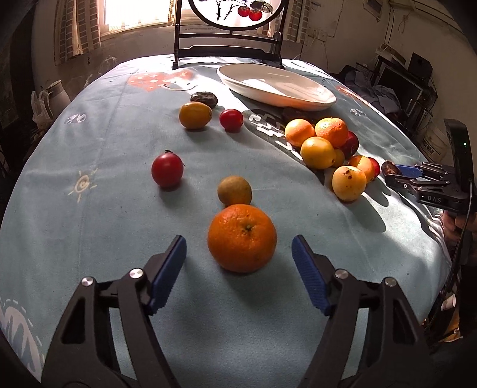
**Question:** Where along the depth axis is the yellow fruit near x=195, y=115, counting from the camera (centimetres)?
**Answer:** The yellow fruit near x=195, y=115 has a depth from the camera of 20.8 cm.

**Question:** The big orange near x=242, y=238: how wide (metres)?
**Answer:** The big orange near x=242, y=238 has a width of 0.042 m.

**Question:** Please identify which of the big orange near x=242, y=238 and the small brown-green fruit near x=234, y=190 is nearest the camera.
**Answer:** Comparing the big orange near x=242, y=238 with the small brown-green fruit near x=234, y=190, the nearer to the camera is the big orange.

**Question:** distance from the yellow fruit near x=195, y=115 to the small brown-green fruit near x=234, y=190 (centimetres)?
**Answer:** Straight-line distance, the yellow fruit near x=195, y=115 to the small brown-green fruit near x=234, y=190: 12.3 cm.

